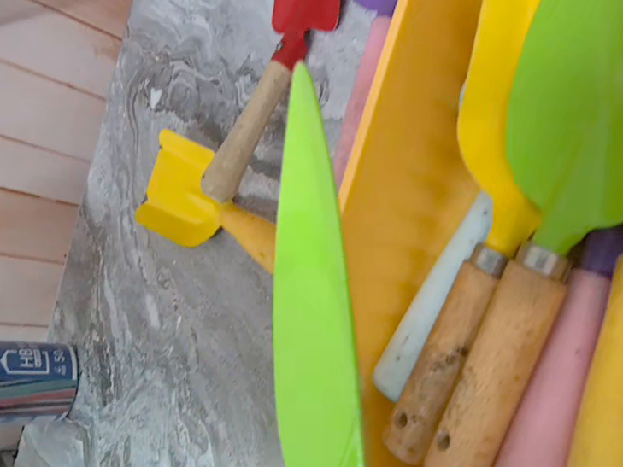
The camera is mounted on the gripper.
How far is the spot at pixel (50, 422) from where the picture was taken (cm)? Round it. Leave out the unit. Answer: 57
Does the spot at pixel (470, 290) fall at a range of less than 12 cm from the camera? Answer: No.
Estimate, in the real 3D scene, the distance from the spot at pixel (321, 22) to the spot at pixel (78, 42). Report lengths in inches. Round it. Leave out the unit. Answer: 16
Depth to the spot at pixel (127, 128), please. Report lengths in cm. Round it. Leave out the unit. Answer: 55
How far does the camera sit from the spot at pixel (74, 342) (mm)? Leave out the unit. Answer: 559
